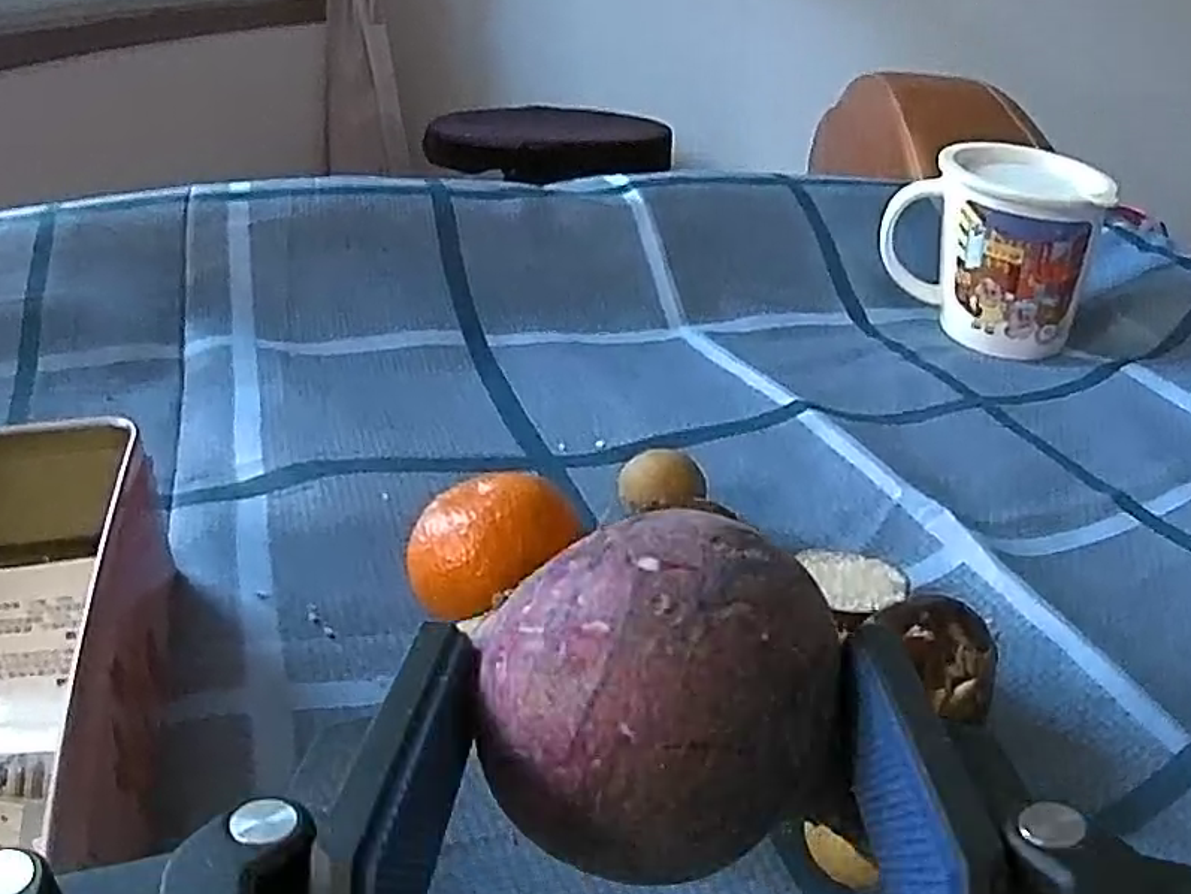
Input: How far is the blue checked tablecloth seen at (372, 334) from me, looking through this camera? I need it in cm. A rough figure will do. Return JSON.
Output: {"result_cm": 39}
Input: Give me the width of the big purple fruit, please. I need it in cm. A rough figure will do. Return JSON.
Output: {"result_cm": 5}
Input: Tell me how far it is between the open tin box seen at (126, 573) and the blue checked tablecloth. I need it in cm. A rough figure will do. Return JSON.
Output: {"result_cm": 21}
